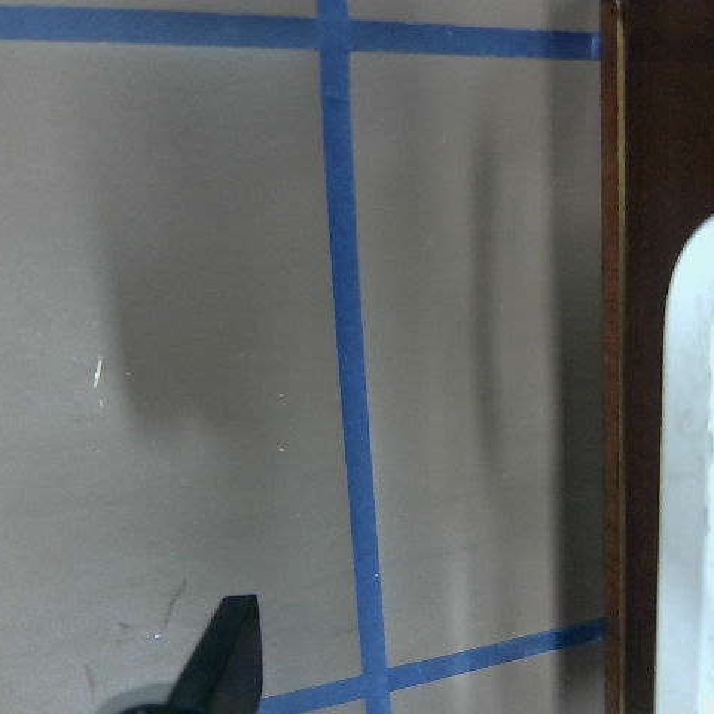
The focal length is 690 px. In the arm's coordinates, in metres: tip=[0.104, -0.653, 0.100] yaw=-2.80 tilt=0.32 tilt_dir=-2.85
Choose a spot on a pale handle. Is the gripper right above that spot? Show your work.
Pale handle: pixel (705, 446)
Where the gripper would land: (359, 480)
Error right in the picture ≈ 0.039 m
Error up in the picture ≈ 0.041 m
Picture right, in the arm's axes = (cos(yaw), sin(yaw)) = (cos(-2.80), sin(-2.80)) = (-0.942, -0.335)
Picture up, in the arm's axes = (-sin(yaw), cos(yaw)) = (0.335, -0.942)
Move = error right × picture right + error up × picture up = 0.039 × (-0.942, -0.335) + 0.041 × (0.335, -0.942) = (-0.023, -0.052) m
New position = tip + move = (0.104, -0.653) + (-0.023, -0.052) = (0.081, -0.705) m
Distance to move = √((-0.023)² + (-0.052)²) = 0.057 m
Lined up (within 0.02 m)? 0.057 ≥ 0.02, so no
